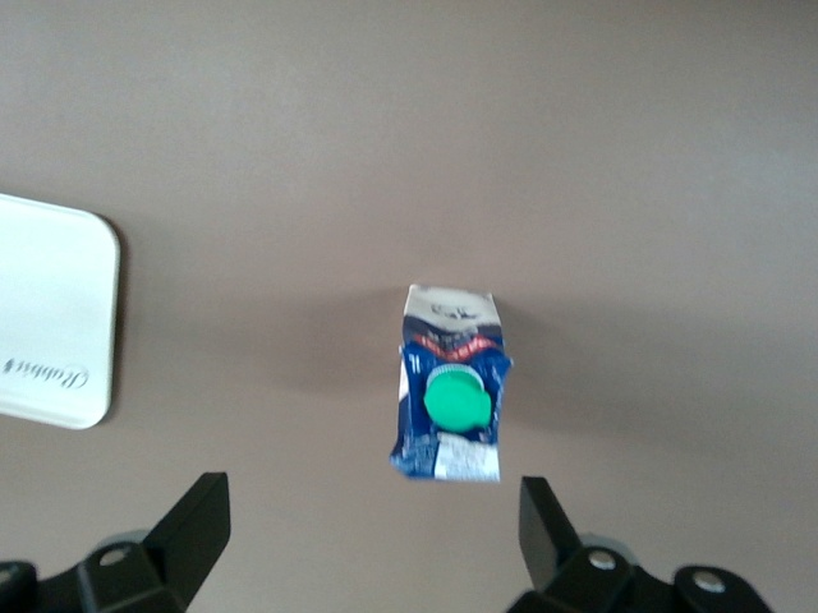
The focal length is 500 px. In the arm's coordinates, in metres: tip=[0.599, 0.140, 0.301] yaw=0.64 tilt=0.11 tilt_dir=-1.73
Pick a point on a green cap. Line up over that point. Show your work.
Green cap: pixel (458, 402)
Where the gripper would land: (407, 376)
Gap right in the image: about 0.028 m
Gap up in the image: about -0.011 m
Image right, in the arm's axes = (cos(yaw), sin(yaw)) = (cos(0.64), sin(0.64)) = (0.802, 0.597)
Image up, in the arm's axes = (-sin(yaw), cos(yaw)) = (-0.597, 0.802)
Move = gap right * image right + gap up * image up = 0.028 * (0.802, 0.597) + (-0.011) * (-0.597, 0.802) = (0.029, 0.008) m
Goal = tip + move = (0.599, 0.140) + (0.029, 0.008) = (0.628, 0.148) m
Distance to move = sqrt(0.029^2 + 0.008^2) = 0.030 m
Lined up before the move (within 0.02 m)? 0.030 >= 0.02, so no
